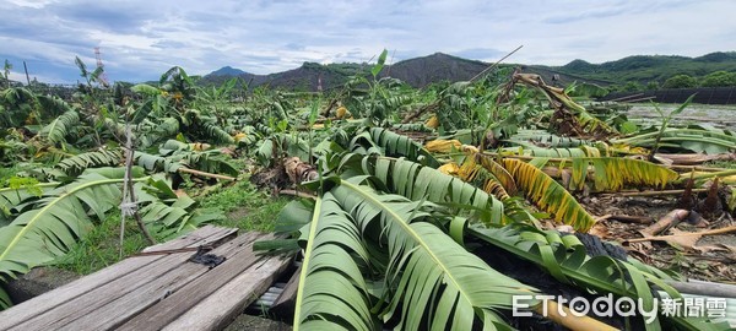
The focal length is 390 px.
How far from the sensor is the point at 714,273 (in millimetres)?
2152

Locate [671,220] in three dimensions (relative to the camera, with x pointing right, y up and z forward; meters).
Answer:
(2.18, -0.39, 2.78)

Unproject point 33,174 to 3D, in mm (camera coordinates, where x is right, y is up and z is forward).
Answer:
(-3413, -94, 3961)

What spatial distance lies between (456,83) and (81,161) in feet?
17.1

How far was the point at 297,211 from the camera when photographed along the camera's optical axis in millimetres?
2510

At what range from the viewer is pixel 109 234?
10.2 ft

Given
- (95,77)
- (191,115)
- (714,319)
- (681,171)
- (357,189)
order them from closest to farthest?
(714,319) → (357,189) → (681,171) → (95,77) → (191,115)

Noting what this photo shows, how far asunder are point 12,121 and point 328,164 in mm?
7757

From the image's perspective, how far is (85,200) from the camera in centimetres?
308

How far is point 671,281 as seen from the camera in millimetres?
1527

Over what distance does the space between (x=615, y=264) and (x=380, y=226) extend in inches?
41.0

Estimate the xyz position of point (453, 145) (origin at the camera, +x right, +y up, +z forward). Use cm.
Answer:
(92, 22, 420)

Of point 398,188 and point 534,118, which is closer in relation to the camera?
point 398,188

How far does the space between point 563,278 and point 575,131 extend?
14.6 ft

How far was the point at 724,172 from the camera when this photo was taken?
3.18m

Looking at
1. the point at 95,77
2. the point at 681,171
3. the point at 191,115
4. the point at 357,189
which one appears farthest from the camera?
the point at 191,115

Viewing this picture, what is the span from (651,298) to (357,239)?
117cm

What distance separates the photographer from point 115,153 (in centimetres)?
501

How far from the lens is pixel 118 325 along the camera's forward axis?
5.44 ft

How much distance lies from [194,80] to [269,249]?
712 cm

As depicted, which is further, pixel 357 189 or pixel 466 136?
pixel 466 136

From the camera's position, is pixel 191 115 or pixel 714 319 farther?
pixel 191 115

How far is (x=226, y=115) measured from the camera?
888 cm
